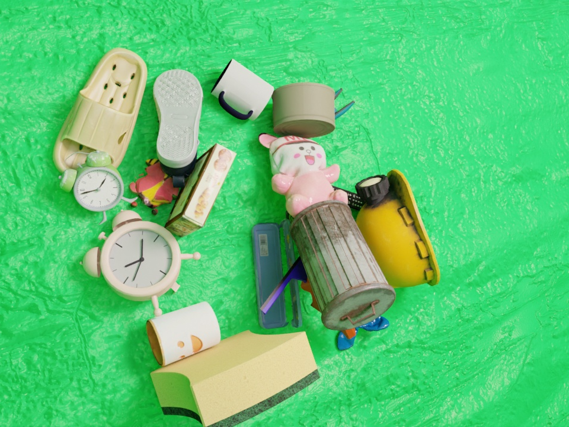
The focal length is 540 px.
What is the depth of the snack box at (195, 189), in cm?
95.7
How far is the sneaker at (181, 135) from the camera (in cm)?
99.4
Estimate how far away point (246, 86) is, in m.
1.01
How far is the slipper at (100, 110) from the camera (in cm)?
94.4
